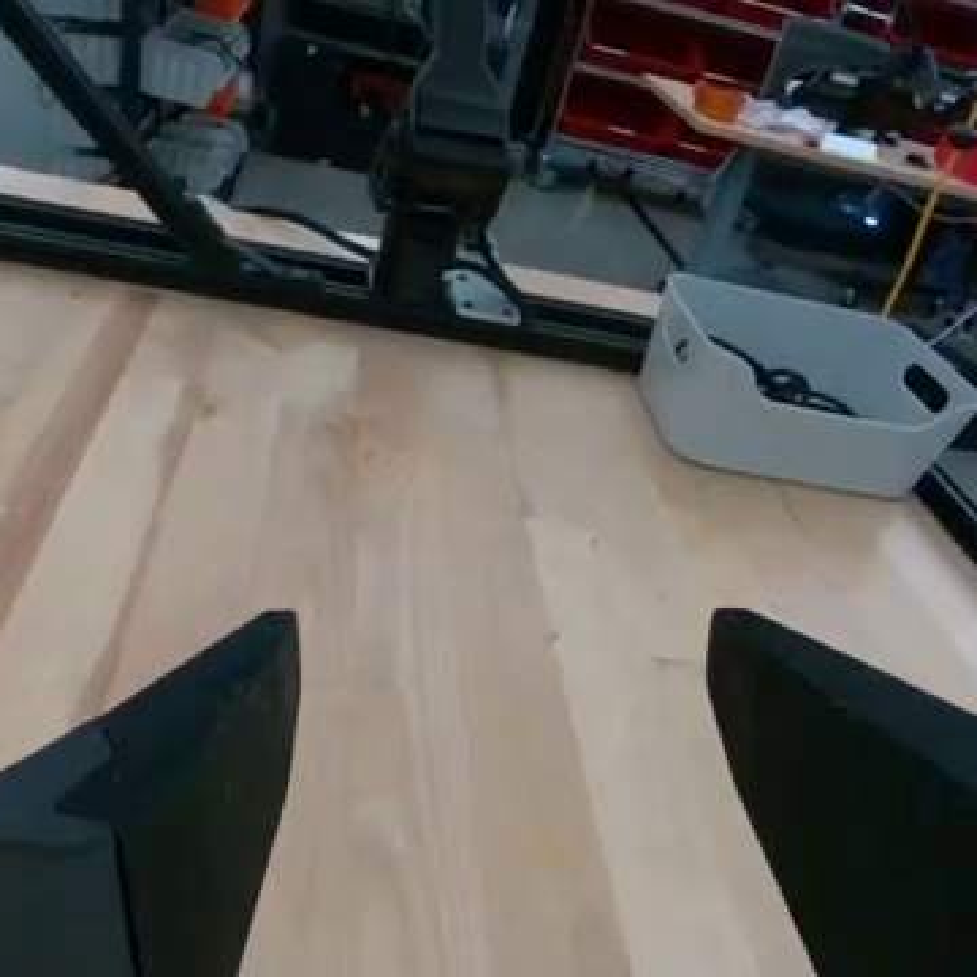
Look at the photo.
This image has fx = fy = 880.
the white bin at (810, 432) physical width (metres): 0.205
